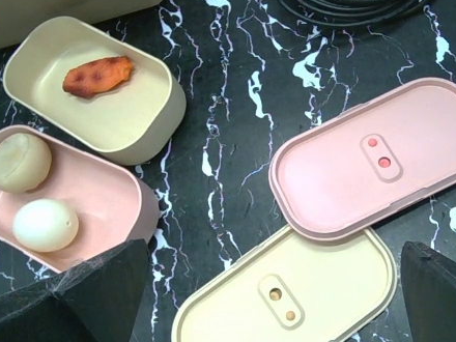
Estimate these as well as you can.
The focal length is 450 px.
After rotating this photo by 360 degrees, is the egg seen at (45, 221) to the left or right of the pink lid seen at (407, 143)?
left
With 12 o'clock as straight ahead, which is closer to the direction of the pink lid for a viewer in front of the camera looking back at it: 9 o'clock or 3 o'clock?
9 o'clock
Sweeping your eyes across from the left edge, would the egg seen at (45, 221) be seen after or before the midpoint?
before
